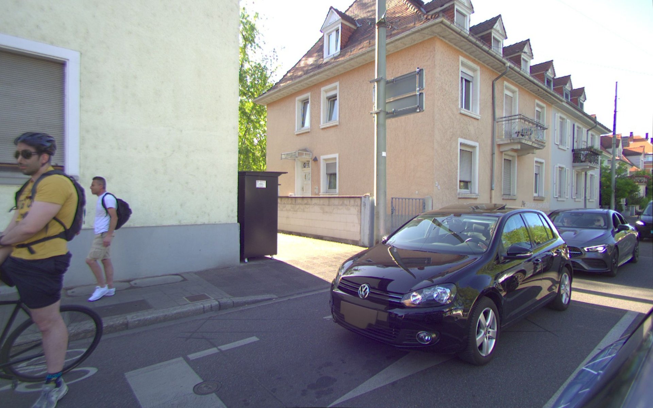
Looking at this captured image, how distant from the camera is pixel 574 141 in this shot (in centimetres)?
2326

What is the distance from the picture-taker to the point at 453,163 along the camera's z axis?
1294cm

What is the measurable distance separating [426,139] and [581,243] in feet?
20.7

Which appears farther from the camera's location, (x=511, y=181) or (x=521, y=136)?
(x=511, y=181)

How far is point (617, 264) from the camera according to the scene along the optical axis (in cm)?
701

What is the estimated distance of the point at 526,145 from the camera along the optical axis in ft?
54.0

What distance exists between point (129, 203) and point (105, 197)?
313mm

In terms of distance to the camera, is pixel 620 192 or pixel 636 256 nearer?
pixel 636 256

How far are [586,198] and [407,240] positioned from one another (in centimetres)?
2783

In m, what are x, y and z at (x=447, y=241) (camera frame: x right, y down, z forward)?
(1.96, 0.62, 5.31)

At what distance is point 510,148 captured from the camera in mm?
15645

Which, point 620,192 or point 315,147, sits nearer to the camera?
point 315,147

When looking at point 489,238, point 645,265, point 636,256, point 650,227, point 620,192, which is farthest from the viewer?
point 620,192

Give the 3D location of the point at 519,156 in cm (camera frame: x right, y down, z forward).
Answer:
(998, -212, 1706)

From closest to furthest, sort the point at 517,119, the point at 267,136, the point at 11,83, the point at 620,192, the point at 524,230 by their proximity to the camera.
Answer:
the point at 524,230
the point at 11,83
the point at 517,119
the point at 267,136
the point at 620,192

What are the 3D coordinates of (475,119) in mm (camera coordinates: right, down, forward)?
(6371, -3212, 14007)

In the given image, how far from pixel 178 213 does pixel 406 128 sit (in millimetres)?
9400

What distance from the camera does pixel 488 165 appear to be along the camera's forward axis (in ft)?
48.7

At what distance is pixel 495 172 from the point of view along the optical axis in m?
15.0

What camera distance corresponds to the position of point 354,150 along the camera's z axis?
49.8ft

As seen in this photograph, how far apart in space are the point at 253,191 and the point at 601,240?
7410 mm

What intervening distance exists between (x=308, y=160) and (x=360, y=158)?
4.19 m

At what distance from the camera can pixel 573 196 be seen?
23.2 m
